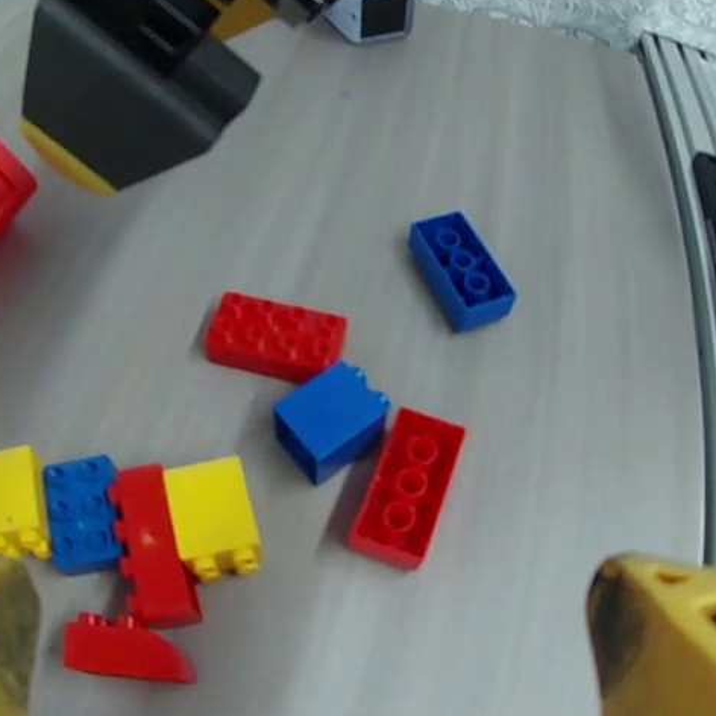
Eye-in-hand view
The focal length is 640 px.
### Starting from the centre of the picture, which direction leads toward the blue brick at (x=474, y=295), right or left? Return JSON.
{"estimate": "right"}

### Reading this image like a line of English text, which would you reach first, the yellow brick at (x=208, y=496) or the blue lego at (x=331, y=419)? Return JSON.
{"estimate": "the yellow brick"}

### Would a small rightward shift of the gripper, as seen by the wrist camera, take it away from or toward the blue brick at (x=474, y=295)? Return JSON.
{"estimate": "toward"}

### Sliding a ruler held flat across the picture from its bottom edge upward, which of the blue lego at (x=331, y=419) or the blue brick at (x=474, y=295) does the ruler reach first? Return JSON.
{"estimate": "the blue lego"}

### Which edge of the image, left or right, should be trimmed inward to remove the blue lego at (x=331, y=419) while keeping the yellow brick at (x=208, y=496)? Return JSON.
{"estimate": "right"}

